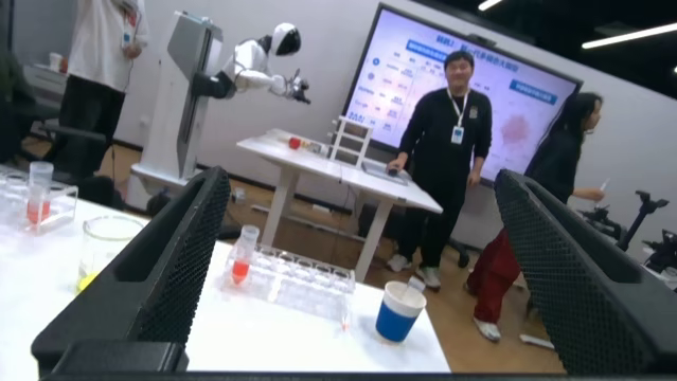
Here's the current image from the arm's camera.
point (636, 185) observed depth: 3.41 m
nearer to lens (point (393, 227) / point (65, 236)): point (65, 236)
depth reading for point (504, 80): 2.99 m
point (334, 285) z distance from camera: 0.70 m
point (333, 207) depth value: 3.78 m
